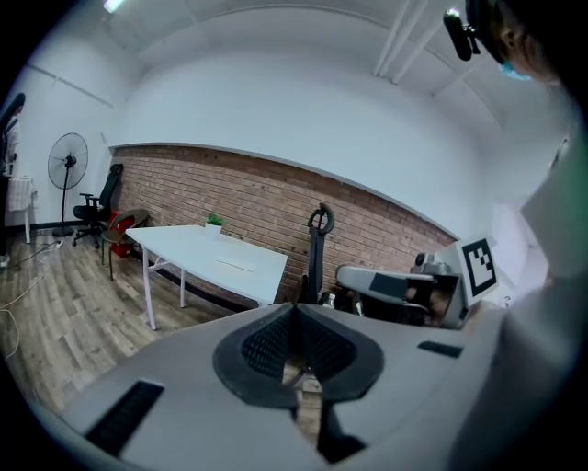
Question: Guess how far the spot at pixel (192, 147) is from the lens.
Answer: Approx. 110.0 cm.

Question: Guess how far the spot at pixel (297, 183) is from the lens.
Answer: Approx. 112.2 cm.

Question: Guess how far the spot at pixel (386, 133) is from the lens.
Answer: Approx. 93.2 cm.

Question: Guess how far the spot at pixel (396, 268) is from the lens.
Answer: Approx. 117.8 cm.

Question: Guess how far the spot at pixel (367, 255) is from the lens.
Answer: Approx. 117.2 cm.

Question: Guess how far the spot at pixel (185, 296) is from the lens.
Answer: Approx. 114.8 cm.

